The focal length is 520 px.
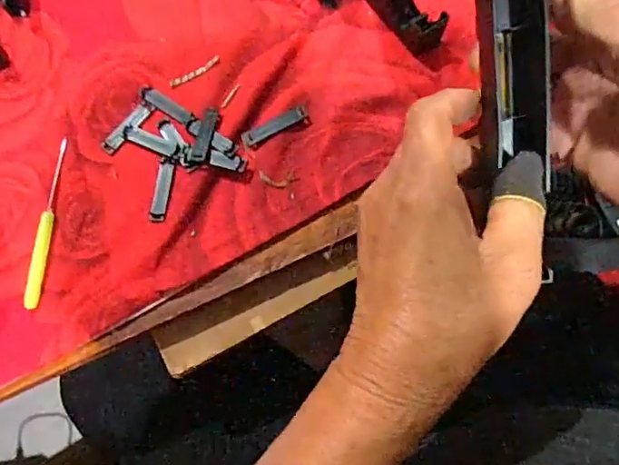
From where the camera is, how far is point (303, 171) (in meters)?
0.355

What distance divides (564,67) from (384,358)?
0.182 m

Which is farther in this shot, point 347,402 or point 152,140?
point 152,140

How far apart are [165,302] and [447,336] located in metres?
0.194

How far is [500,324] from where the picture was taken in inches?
7.95

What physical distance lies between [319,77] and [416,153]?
0.583 ft

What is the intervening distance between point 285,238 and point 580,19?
0.678 ft

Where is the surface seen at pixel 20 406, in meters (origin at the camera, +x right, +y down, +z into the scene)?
(-0.434, 0.261, 0.777)

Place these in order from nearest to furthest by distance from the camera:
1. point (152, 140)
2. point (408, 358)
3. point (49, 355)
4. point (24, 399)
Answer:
point (408, 358) < point (49, 355) < point (152, 140) < point (24, 399)

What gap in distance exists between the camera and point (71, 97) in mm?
371

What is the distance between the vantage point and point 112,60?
14.99 inches

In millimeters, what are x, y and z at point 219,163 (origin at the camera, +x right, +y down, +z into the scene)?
(-61, -47, 350)

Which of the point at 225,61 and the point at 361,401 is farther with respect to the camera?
the point at 225,61

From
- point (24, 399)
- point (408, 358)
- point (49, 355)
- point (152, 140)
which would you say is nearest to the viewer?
point (408, 358)

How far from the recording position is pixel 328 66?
0.372 m

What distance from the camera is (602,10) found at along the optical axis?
0.210 m

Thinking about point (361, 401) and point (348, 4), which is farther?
point (348, 4)

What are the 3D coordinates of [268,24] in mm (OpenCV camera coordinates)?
(-30, -154, 382)

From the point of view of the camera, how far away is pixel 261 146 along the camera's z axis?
14.05 inches

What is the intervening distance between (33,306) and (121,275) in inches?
2.28

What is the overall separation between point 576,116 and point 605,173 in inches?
1.46

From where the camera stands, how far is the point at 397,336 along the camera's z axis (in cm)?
20.2

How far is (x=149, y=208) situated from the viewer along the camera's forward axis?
347 mm
